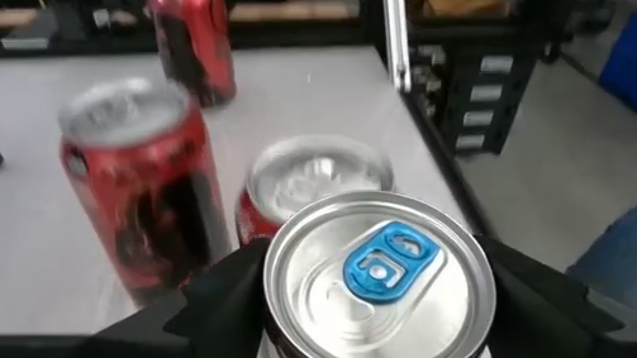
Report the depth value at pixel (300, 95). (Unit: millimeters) roughly 434 millimeters
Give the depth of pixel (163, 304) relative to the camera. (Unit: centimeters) roughly 6.9 centimeters
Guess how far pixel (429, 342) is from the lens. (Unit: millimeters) roughly 79 millimeters
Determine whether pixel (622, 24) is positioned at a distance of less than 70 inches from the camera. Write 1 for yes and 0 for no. 0
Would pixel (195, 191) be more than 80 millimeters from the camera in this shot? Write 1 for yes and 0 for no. 1
